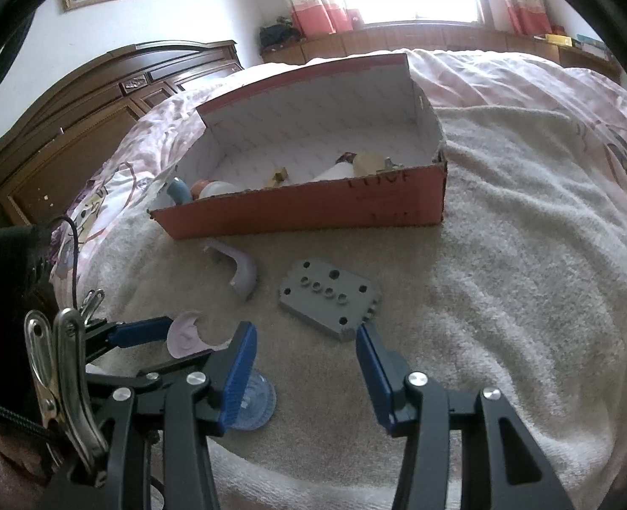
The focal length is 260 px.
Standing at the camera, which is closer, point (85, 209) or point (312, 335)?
point (312, 335)

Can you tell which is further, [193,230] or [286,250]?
[193,230]

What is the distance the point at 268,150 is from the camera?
0.31 m

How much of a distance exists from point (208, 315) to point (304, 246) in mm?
94

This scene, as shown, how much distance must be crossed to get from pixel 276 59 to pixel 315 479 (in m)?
2.71

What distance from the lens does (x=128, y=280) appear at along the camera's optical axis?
247 mm

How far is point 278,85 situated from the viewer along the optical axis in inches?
10.03

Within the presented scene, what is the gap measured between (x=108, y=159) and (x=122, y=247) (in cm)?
79.7

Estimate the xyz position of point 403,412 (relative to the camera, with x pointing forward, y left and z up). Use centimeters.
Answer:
(6.1, -2.6, -4.4)

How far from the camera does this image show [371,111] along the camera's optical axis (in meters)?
0.26

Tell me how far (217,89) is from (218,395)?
1042 mm

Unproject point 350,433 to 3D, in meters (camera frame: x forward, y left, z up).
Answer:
(0.113, -0.020, -0.095)

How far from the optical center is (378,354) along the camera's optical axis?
0.273 ft

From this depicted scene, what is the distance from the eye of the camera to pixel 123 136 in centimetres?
79.7

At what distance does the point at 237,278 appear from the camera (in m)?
0.18

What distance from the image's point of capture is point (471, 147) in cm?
21.3

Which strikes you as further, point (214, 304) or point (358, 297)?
point (214, 304)

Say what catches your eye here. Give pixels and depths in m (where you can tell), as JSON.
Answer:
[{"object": "cream towel", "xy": [506, 290], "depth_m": 0.129}, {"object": "dark wooden headboard", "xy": [116, 95], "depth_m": 0.785}, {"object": "pink patterned quilt", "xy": [526, 83]}]
